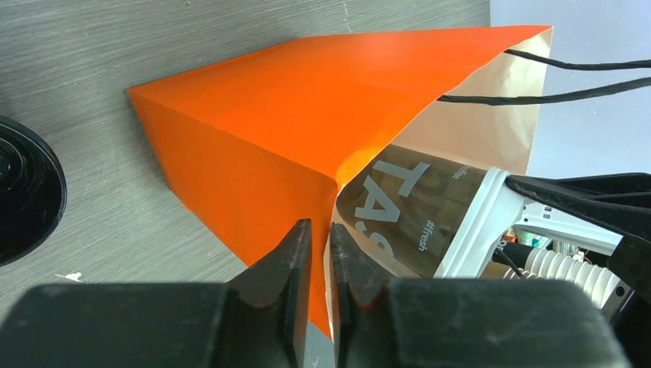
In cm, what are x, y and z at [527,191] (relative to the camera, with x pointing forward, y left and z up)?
(18.1, -10.6, -0.4)

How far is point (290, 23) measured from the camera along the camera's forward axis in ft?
1.340

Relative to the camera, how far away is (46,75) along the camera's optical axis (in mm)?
279

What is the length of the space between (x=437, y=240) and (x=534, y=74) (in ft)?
0.538

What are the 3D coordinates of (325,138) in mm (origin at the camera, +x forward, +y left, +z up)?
(155, 0, 21)

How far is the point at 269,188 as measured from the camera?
170mm

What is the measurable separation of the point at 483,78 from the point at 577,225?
12.61 inches

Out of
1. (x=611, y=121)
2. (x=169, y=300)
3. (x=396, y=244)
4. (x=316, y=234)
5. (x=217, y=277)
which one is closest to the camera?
(x=169, y=300)

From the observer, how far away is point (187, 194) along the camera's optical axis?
307mm

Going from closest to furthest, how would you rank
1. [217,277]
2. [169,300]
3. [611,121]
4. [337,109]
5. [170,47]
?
[169,300]
[337,109]
[170,47]
[217,277]
[611,121]

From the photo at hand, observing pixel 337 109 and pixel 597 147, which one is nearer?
pixel 337 109

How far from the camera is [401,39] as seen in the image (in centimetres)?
28.6

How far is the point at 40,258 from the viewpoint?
0.300 metres

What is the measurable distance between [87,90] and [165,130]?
9.2 cm

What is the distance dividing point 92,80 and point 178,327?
34.4cm

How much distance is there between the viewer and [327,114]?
17.7cm

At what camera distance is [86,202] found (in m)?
0.314

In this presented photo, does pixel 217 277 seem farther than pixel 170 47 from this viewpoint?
Yes

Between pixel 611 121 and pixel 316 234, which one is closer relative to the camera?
pixel 316 234

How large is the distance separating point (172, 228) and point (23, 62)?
0.190 m

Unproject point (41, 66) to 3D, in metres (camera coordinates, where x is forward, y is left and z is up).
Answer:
(0.275, 0.230, 0.095)

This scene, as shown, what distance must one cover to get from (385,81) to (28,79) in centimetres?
28.2

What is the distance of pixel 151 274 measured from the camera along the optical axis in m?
0.365
